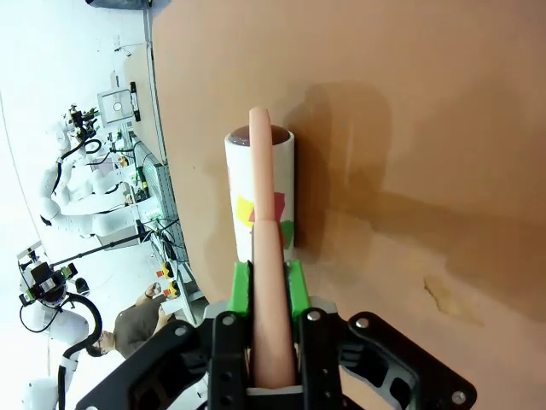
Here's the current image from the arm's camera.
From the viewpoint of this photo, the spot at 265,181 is 0.173 meters away.
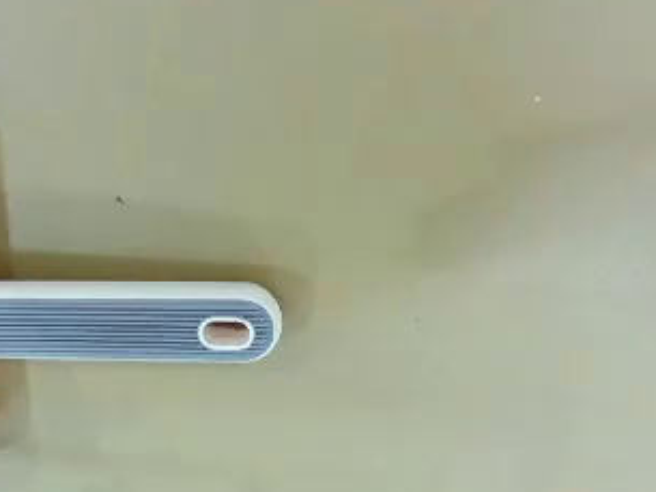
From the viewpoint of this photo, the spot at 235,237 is 0.250 meters away.
